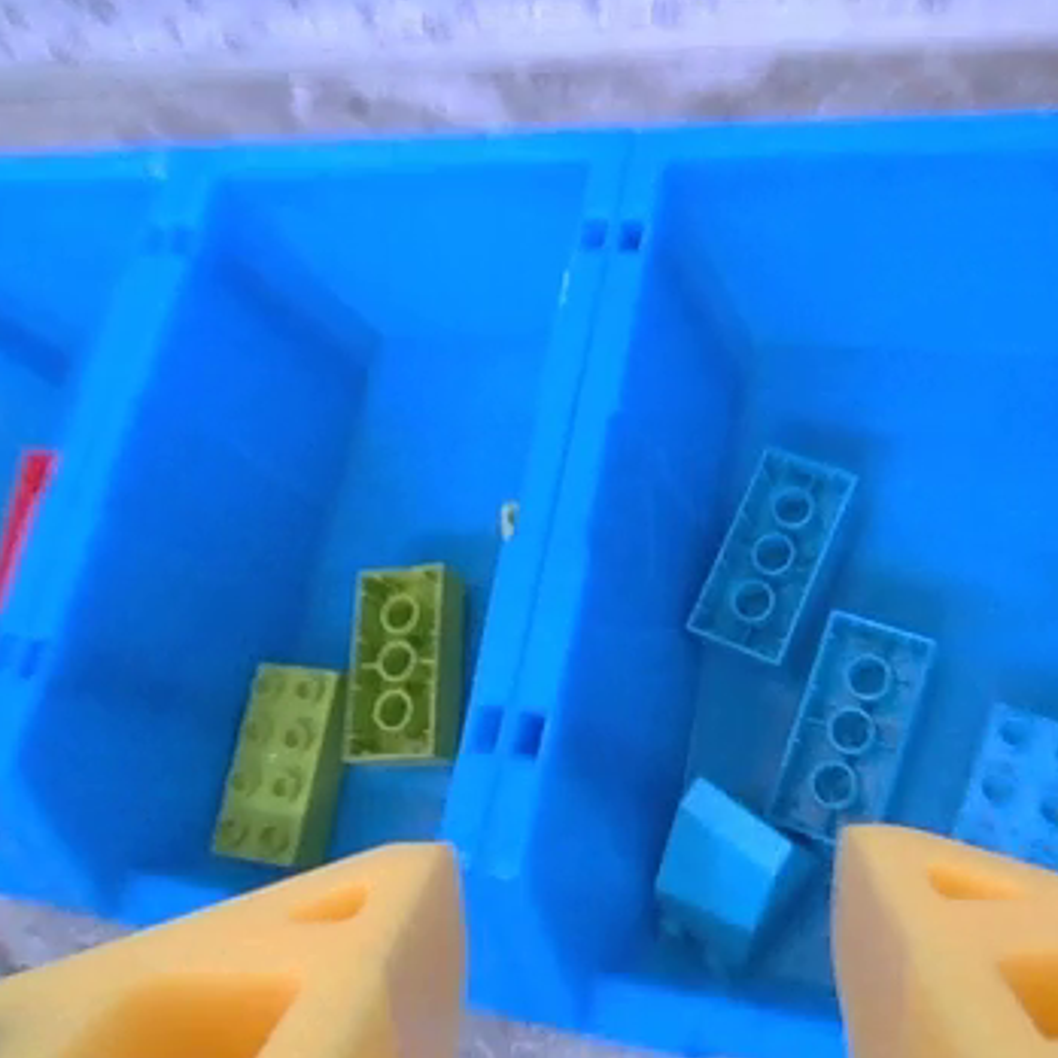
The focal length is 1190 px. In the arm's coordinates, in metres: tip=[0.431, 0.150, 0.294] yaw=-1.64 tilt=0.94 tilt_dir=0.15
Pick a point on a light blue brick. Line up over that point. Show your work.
Light blue brick: pixel (1032, 810)
Spot straight below the gripper: (932, 988)
Error right in the image ≈ 0.033 m
Error up in the image ≈ 0.042 m
Image right, in the arm's axes = (cos(yaw), sin(yaw)) = (cos(-1.64), sin(-1.64)) = (-0.069, -0.998)
Image up, in the arm's axes = (-sin(yaw), cos(yaw)) = (0.998, -0.069)
Move = error right * image right + error up * image up = 0.033 * (-0.069, -0.998) + 0.042 * (0.998, -0.069) = (0.040, -0.036) m
Target = tip + move = (0.431, 0.150) + (0.040, -0.036) = (0.471, 0.114) m
Length of the move = sqrt(0.040^2 + (-0.036)^2) = 0.054 m
Lined up before the move (within 0.02 m)? 0.054 >= 0.02, so no
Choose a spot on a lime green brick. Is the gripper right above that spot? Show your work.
Lime green brick: pixel (402, 719)
Spot straight below the gripper: (932, 988)
Error right in the image ≈ -0.160 m
Error up in the image ≈ 0.085 m
Image right, in the arm's axes = (cos(yaw), sin(yaw)) = (cos(-1.64), sin(-1.64)) = (-0.069, -0.998)
Image up, in the arm's axes = (-sin(yaw), cos(yaw)) = (0.998, -0.069)
Move = error right * image right + error up * image up = -0.160 * (-0.069, -0.998) + 0.085 * (0.998, -0.069) = (0.096, 0.154) m
Target = tip + move = (0.431, 0.150) + (0.096, 0.154) = (0.527, 0.304) m
Length of the move = sqrt(0.096^2 + 0.154^2) = 0.181 m
Lined up (within 0.02 m)? 0.181 >= 0.02, so no
